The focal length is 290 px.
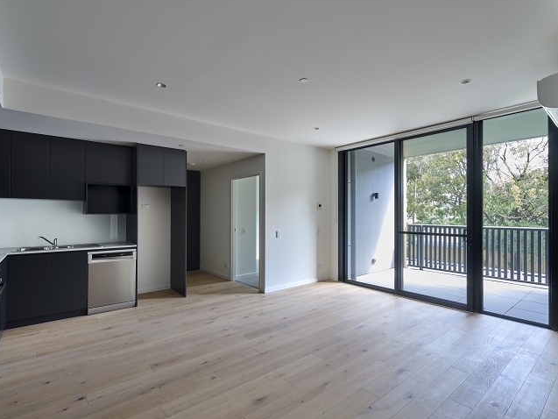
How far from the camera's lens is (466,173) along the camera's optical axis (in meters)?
4.15

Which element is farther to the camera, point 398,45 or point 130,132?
point 130,132

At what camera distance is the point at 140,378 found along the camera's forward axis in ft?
7.64

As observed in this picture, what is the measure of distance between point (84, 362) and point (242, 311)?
188 cm

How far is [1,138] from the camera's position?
326 centimetres

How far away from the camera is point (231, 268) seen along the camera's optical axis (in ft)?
18.8

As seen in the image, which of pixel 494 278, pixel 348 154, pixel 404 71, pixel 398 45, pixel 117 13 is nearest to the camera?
pixel 117 13

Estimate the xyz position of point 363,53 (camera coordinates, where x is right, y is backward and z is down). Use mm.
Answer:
(679, -2404, -1263)

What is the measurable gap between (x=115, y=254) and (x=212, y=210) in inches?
104

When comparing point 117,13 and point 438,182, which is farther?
point 438,182

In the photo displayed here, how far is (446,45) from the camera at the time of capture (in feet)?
7.54

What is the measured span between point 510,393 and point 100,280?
173 inches

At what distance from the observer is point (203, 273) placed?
6.36 meters

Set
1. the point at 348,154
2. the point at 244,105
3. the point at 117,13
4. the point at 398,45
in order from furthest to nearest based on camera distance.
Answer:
the point at 348,154 → the point at 244,105 → the point at 398,45 → the point at 117,13

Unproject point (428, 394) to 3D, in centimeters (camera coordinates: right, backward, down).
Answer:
(110, -224, 137)

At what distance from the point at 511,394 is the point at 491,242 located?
233 cm

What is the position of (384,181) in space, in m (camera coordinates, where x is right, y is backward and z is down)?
(1.82, -5.17, -0.49)

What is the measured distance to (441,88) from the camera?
3.07m

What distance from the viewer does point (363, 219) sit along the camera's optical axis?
5.57 meters

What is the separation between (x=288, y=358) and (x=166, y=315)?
1.89 m

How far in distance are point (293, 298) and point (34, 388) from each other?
3224 millimetres

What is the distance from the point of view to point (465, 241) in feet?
13.8

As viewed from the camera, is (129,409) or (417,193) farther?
(417,193)
